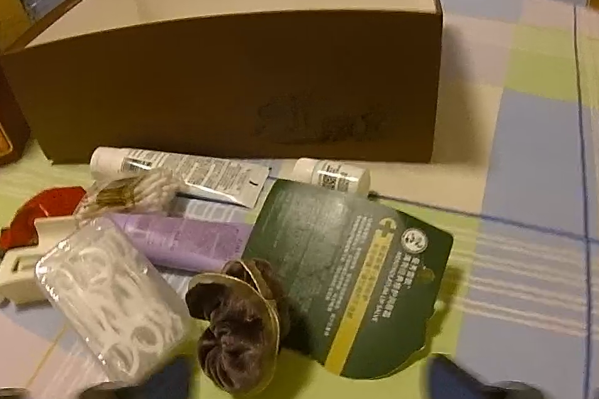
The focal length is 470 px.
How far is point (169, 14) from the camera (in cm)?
51.0
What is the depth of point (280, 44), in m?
0.275
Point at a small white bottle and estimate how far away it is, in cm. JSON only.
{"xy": [348, 175], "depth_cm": 29.4}
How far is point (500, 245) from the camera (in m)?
0.276
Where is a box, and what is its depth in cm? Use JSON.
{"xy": [286, 45], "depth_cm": 27.6}
